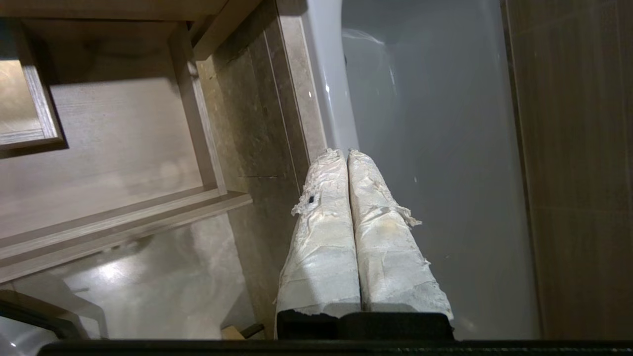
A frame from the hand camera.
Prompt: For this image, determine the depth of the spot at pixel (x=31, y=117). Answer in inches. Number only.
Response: 24.5

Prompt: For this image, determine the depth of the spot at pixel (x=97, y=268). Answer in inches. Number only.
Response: 34.7

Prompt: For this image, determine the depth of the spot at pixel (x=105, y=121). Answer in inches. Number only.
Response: 26.8

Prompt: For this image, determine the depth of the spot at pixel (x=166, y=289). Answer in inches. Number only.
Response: 38.7

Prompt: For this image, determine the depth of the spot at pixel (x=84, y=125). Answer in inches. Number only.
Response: 26.0

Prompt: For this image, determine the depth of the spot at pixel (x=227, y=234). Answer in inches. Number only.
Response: 43.2

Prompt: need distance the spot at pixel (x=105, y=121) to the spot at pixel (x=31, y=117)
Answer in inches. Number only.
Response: 4.8

